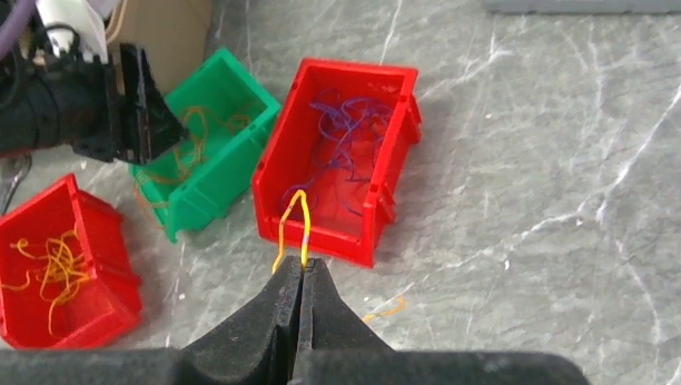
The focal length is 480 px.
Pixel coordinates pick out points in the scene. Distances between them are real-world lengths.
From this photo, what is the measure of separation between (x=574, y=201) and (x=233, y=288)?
338 mm

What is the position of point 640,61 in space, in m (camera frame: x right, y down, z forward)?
(0.285, -0.124, 0.469)

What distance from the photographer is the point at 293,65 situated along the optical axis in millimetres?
593

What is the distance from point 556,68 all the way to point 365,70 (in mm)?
195

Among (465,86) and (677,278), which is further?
(465,86)

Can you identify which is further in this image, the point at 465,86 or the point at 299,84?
the point at 465,86

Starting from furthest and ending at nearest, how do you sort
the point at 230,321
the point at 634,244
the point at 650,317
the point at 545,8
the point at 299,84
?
the point at 545,8, the point at 299,84, the point at 634,244, the point at 650,317, the point at 230,321

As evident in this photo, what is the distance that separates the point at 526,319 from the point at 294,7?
0.468 metres

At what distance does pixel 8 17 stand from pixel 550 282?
439 millimetres

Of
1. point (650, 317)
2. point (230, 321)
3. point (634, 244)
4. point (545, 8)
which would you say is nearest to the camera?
point (230, 321)

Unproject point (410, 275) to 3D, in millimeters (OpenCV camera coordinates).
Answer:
(64, 77, 450)

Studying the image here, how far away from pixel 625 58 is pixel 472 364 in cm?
53.5

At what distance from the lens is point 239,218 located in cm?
52.8

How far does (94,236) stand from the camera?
1.611ft

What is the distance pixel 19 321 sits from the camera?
480 millimetres

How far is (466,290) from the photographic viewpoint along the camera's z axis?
1.410 feet

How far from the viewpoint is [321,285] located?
0.372 feet

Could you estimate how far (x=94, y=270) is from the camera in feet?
1.503

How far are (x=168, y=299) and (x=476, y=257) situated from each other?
1.060 ft

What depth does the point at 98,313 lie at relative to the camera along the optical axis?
0.527 metres

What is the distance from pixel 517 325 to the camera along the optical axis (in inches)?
16.03

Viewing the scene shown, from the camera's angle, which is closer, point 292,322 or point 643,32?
point 292,322

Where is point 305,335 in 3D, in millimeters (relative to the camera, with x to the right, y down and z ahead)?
(-6, 25, 84)
